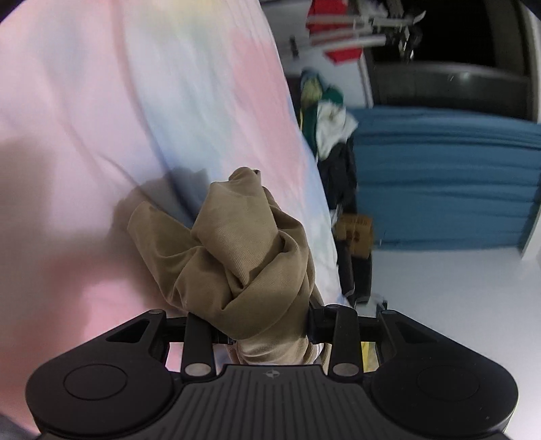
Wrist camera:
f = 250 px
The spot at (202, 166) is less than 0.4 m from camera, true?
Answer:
Yep
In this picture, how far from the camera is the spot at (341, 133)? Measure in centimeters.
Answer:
124.5 cm
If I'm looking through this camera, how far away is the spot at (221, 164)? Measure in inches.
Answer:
12.3 in
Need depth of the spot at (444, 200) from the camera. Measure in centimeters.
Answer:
161.3 cm
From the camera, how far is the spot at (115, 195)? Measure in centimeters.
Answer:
16.9 cm
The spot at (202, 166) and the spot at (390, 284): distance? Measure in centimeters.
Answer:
196.3 cm
